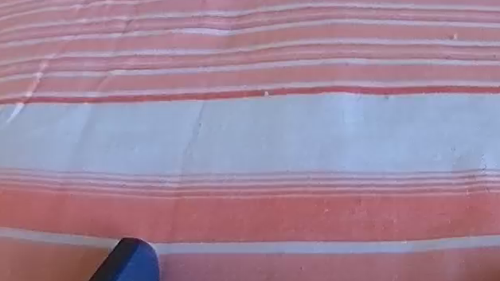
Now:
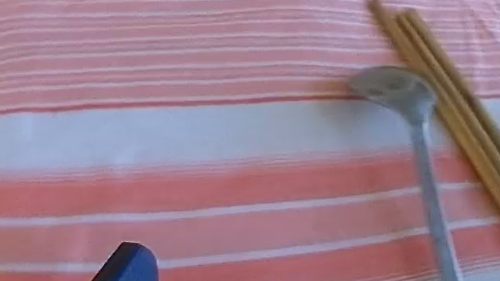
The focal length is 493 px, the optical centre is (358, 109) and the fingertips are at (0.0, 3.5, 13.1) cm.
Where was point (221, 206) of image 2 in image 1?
out of view
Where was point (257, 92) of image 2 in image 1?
out of view
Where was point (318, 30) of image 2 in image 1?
out of view
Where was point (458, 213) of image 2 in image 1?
out of view
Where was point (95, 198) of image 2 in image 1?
[466, 214]
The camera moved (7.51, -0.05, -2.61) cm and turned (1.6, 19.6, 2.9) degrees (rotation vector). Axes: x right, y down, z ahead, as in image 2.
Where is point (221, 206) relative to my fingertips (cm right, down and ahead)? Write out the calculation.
Match in image 1: out of view, so can't triangulate
Estimated depth ≈ 15.9 cm
Right of the camera ≈ -4.6 cm
Down from the camera ≈ 3.3 cm
Offset = (right, down, depth) − fingertips = (-4.6, 3.3, 15.9) − (0.0, 3.5, 13.1) = (-4.6, -0.2, 2.8) cm
Between the fingers? no
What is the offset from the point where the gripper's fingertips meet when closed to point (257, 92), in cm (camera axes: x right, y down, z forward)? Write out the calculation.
Match in image 1: out of view, so can't triangulate
Estimated depth ≈ 19.4 cm
Right of the camera = (x − centre x) × depth ÷ focal length = (257 − 358) × 19.4 ÷ 493 = -4.0 cm
Down from the camera = (y − centre y) × depth ÷ focal length = (92 − 109) × 19.4 ÷ 493 = -0.7 cm
Offset = (right, down, depth) − fingertips = (-4.0, -0.7, 19.4) − (0.0, 3.5, 13.1) = (-4.0, -4.2, 6.3) cm
Between the fingers? no
